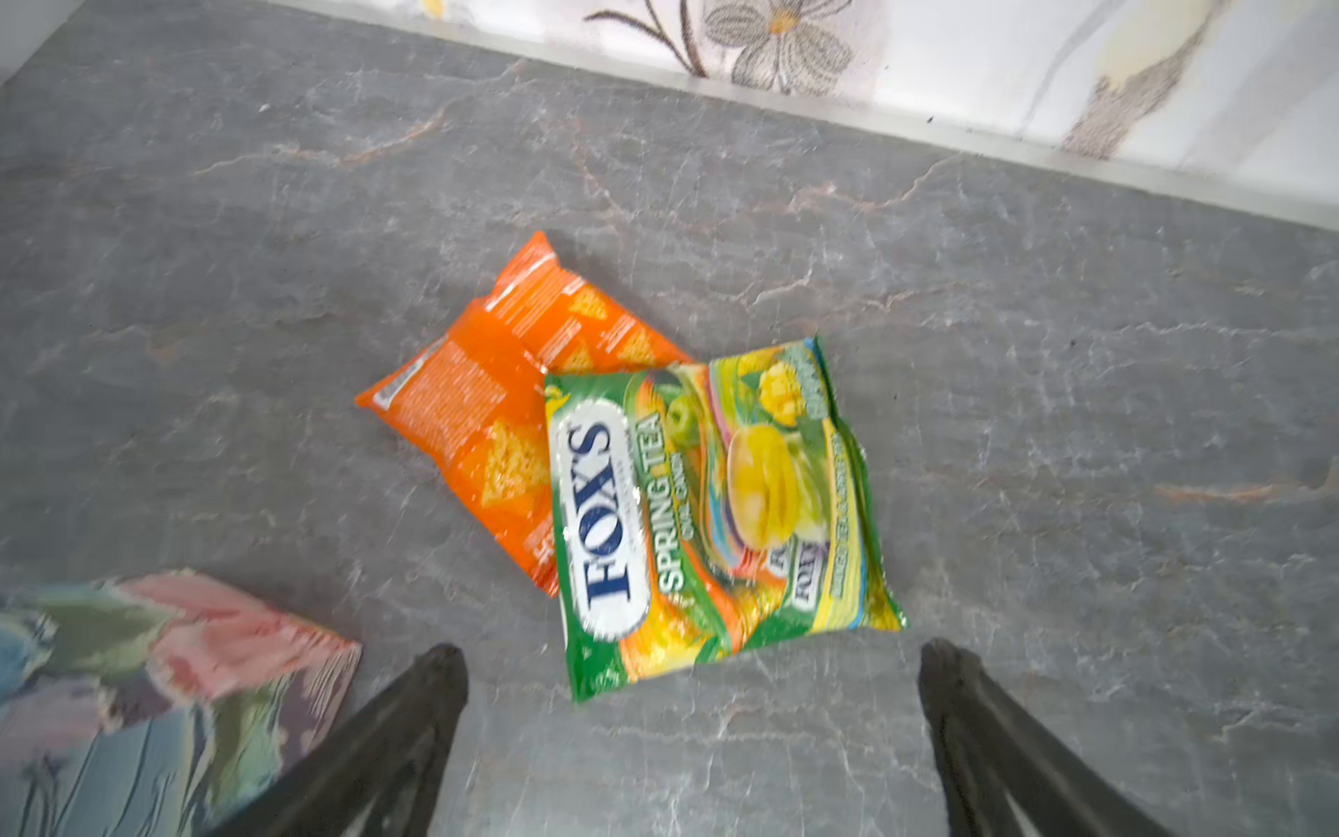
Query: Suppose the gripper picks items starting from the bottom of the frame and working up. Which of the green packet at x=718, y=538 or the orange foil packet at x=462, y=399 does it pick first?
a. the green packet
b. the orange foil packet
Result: a. the green packet
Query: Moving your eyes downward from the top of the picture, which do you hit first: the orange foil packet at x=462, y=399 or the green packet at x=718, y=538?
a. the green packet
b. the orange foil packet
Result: b. the orange foil packet
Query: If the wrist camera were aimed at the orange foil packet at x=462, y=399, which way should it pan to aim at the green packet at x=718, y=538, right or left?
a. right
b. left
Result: a. right
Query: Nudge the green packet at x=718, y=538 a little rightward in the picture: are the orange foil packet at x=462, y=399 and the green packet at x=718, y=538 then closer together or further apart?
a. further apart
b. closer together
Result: a. further apart
